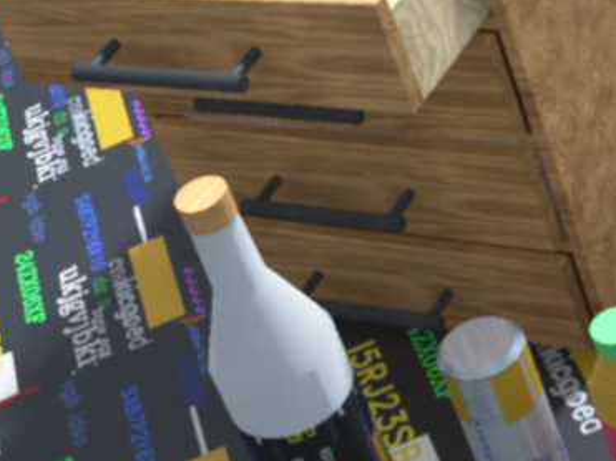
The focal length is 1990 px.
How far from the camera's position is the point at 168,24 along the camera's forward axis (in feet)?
3.834

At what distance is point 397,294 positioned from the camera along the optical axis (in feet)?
4.516

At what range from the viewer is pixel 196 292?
1.521 meters

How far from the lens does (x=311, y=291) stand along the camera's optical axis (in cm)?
139.5

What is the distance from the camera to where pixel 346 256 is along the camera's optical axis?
137.7cm

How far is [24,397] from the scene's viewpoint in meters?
1.491

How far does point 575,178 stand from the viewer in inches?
49.03

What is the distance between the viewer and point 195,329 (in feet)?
4.878

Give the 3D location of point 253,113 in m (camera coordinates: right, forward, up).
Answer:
(-0.035, 1.262, 0.075)

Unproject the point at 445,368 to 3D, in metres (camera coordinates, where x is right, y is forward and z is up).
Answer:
(0.080, 1.159, -0.081)

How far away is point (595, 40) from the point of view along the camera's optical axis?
1249 millimetres
